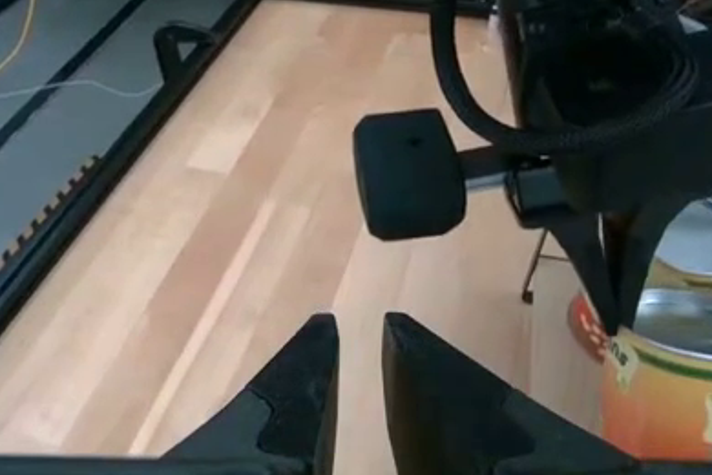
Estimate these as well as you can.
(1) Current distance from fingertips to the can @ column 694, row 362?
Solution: 19.5 centimeters
